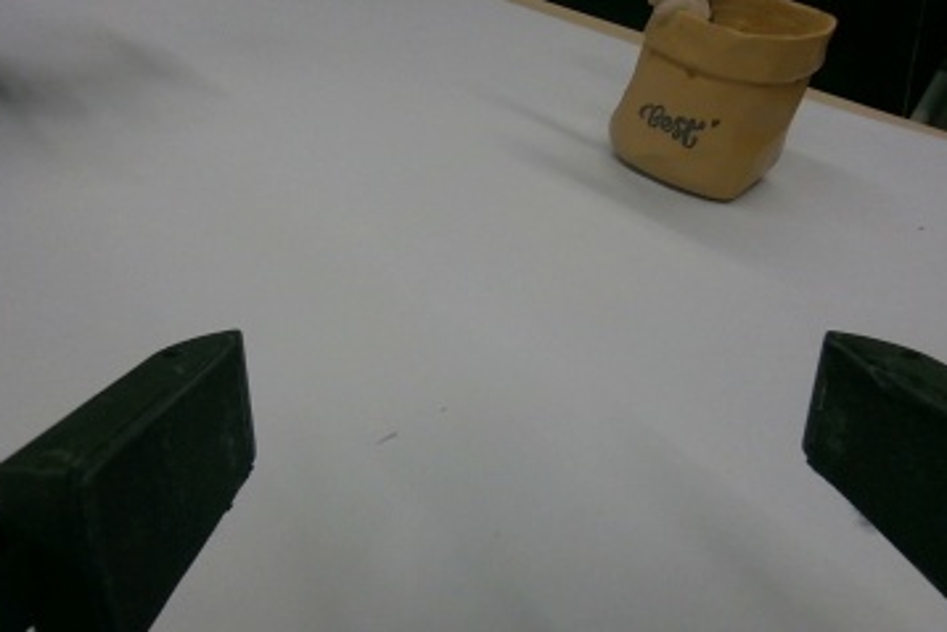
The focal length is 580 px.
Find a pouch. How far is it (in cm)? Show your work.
Location: (720, 88)
Edges: (638, 63), (794, 115)
Apparent size = sqrt((794 - 638)^2 + (115 - 63)^2) = 164 px
Actual size ≈ 7.3 cm
Depth = focal length * actual size / apparent size = 580 * 7.3 / 164 = 25.8 cm
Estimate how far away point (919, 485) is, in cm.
7.2
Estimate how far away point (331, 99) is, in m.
0.346
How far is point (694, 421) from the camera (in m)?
0.179
